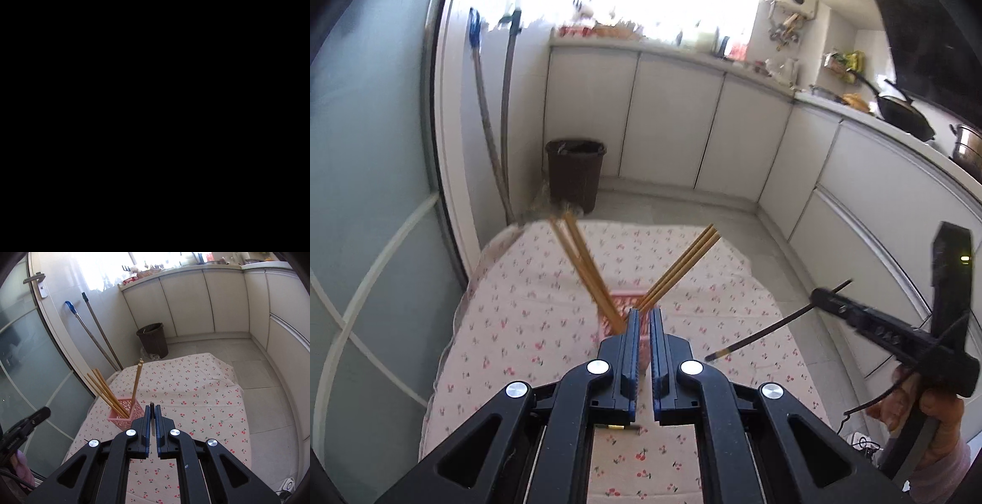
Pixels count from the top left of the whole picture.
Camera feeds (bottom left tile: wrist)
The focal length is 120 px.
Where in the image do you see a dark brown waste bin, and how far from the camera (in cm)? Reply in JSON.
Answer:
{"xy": [153, 339], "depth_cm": 97.9}

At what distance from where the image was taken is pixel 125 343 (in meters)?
1.025

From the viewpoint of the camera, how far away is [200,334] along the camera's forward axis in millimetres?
1089

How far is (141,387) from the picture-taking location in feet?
1.619

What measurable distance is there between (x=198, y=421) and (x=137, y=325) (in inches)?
46.56

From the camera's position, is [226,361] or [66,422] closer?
[66,422]

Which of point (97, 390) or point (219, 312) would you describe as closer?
point (97, 390)

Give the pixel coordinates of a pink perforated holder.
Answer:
[126,414]

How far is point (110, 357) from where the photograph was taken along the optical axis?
84.7 cm

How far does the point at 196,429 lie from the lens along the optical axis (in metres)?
0.294

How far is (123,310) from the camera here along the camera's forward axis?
99.2 cm

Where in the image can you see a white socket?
(288,486)

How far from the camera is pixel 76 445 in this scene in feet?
1.185

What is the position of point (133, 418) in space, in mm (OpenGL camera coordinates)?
(-50, -97, -290)

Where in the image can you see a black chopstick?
(152, 405)

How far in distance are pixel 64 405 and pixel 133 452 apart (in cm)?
51.5

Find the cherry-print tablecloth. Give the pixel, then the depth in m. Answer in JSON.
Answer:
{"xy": [194, 395], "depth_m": 0.377}

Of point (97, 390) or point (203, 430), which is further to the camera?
point (97, 390)

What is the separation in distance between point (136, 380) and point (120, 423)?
5.24 inches

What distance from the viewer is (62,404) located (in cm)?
39.9

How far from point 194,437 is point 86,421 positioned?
0.441 meters

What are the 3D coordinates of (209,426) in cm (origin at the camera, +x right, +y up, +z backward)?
(15.8, -12.8, -28.8)

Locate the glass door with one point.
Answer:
(29, 368)
